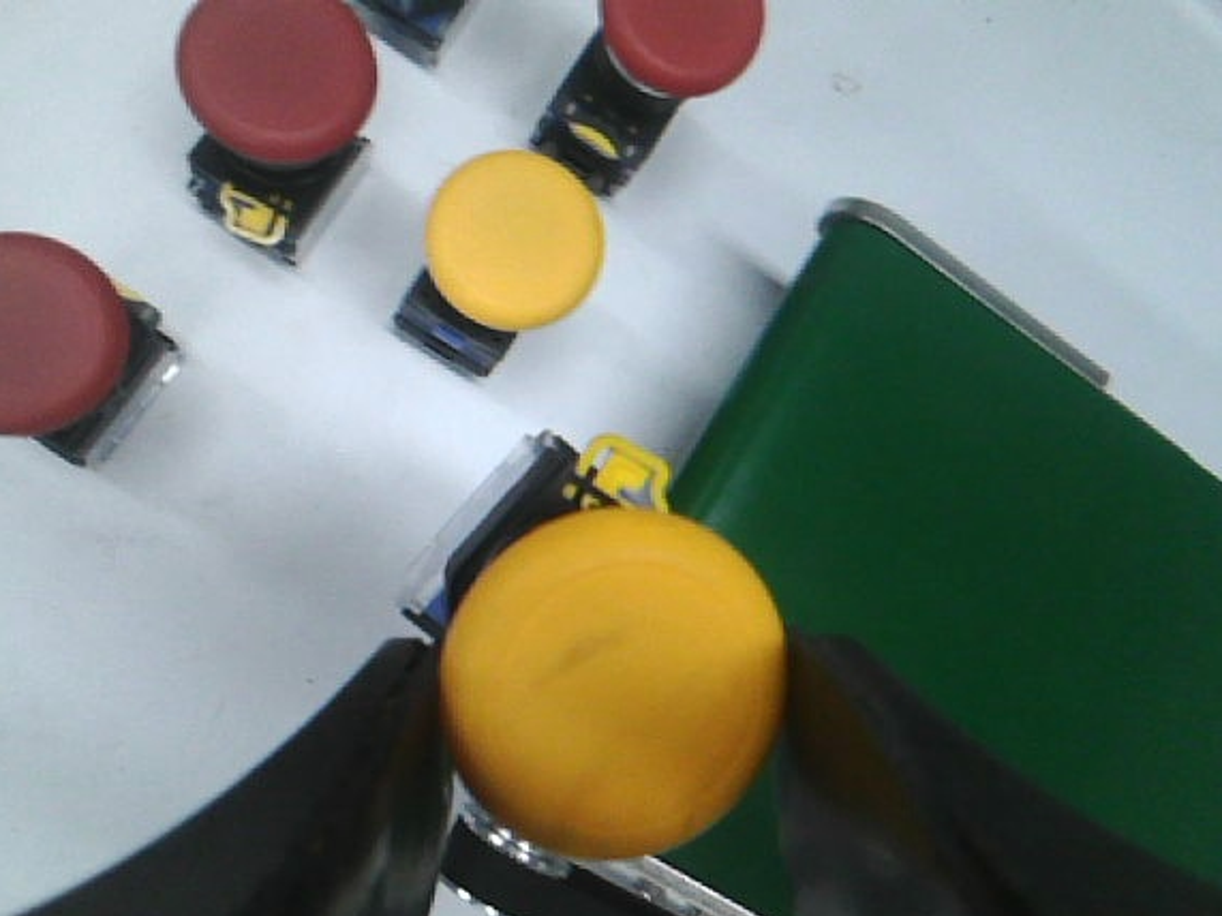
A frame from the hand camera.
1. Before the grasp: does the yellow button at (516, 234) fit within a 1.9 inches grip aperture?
Yes.
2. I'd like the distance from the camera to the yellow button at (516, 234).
8.6 inches.
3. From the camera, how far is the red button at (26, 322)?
7.6 inches.
